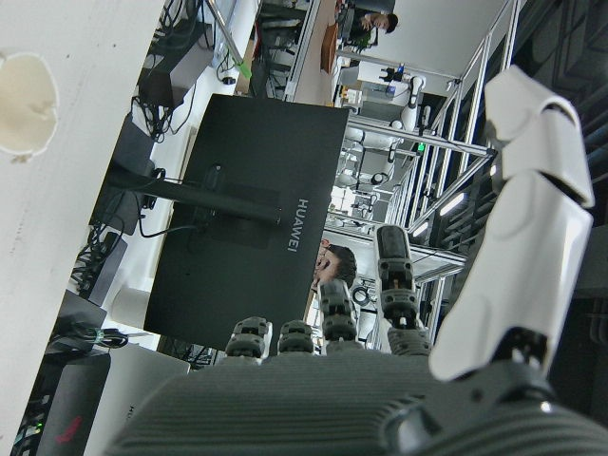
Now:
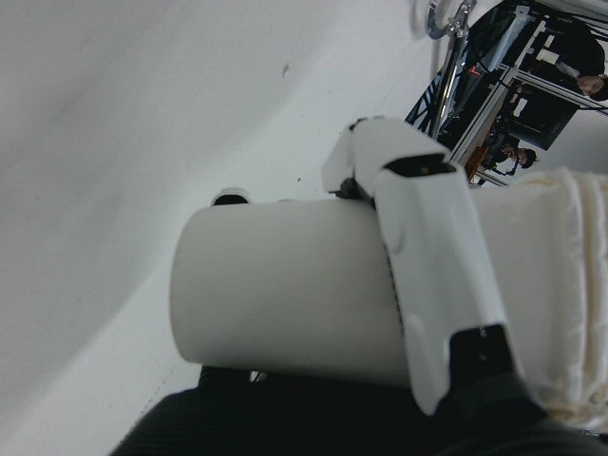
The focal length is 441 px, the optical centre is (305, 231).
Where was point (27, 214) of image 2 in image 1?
out of view
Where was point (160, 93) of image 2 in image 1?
out of view
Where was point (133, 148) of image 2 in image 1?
out of view
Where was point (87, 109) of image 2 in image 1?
out of view
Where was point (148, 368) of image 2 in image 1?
[13, 217]
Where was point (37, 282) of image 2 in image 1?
out of view
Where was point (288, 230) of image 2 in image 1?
out of view
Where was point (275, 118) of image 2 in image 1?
[33, 29]
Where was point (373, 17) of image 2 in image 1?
out of view
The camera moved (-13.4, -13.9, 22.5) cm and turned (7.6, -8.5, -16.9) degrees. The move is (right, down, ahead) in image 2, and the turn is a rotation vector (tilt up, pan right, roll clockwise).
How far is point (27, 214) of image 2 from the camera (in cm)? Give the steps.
Same point in image 1: out of view, so can't triangulate
Estimated depth ≈ 18.1 cm
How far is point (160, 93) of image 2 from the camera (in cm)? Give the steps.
Same point in image 1: out of view, so can't triangulate
Estimated depth ≈ 21.3 cm
